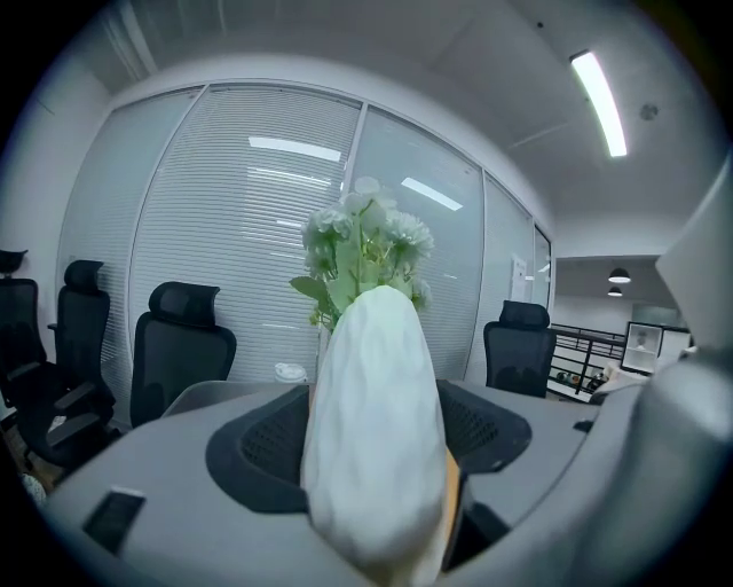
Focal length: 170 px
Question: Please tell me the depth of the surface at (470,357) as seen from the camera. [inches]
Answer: 45.8 inches

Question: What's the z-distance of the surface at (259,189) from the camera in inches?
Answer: 25.2 inches

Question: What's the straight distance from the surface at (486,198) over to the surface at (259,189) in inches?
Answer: 61.6 inches

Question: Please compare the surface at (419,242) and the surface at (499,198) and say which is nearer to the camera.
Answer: the surface at (419,242)

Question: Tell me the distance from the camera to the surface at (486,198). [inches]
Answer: 44.8 inches

